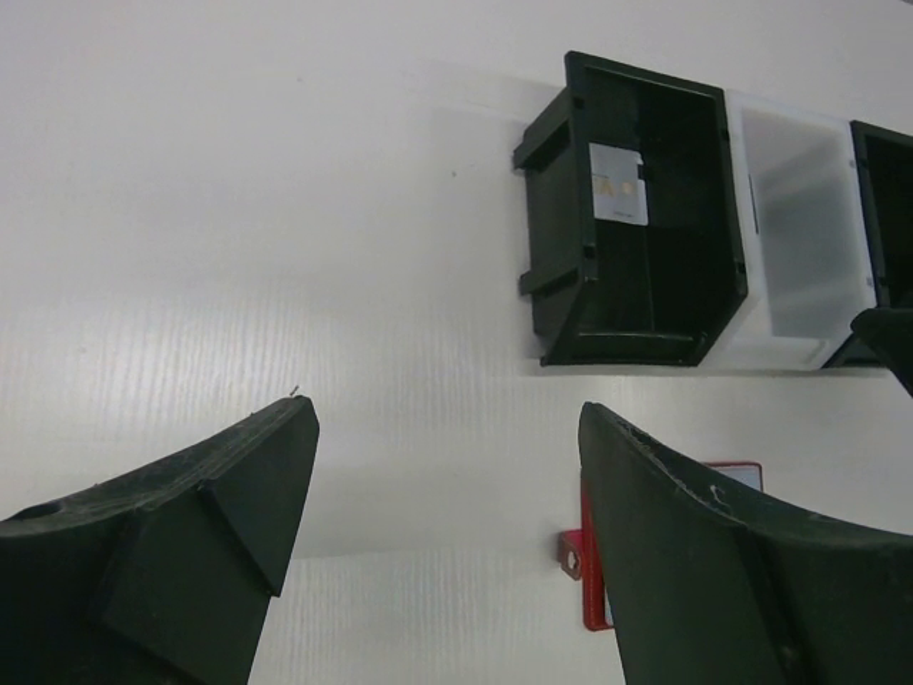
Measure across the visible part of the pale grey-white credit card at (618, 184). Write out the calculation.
Actual size ≈ 5.5 cm
Opposite edges: (616, 148), (621, 219)
Size in pixels = √((621 - 616)² + (219 - 148)²) = 71 px
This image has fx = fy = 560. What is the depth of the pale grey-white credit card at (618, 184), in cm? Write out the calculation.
Distance from the camera = focal length × actual size / size in pixels = 560 × 5.5 / 71 = 43.4 cm
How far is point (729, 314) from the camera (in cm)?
35.1
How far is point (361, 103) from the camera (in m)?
0.36
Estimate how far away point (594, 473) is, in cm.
13.0
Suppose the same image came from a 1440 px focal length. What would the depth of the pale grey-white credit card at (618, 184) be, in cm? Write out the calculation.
Distance from the camera = focal length × actual size / size in pixels = 1440 × 5.5 / 71 = 111.5 cm
